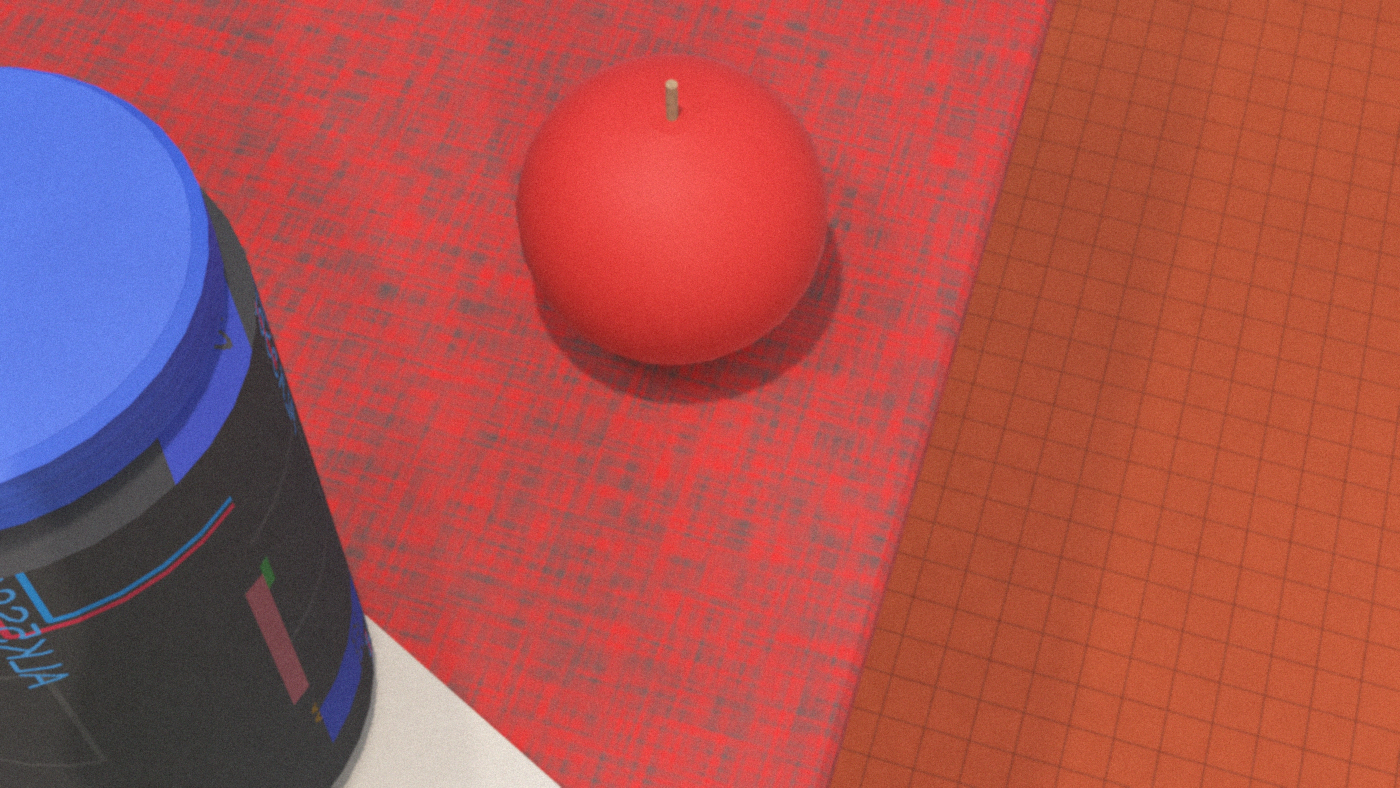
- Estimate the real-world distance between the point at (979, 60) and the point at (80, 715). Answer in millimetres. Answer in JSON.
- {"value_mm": 289}
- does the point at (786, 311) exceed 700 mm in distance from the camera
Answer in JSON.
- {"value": false}
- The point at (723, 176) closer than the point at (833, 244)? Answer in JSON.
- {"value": true}
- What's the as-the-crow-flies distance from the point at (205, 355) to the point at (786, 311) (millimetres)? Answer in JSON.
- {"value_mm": 173}
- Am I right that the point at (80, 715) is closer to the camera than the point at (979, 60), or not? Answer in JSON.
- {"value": true}
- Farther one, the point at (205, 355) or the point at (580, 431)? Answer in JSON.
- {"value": "point at (580, 431)"}
